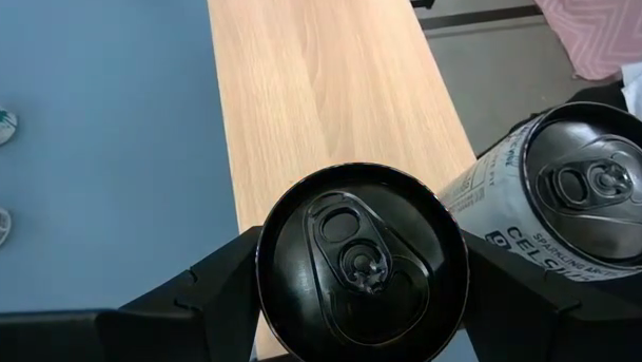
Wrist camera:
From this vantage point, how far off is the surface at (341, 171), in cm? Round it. Its depth is about 9 cm.
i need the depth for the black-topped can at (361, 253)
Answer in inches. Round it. 3 in, roughly.
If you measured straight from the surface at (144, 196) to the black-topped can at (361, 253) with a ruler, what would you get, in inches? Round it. About 16 in.
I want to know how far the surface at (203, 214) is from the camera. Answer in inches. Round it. I'd estimate 17 in.
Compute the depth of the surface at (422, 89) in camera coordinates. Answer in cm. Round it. 33 cm or so.
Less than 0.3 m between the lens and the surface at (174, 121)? no
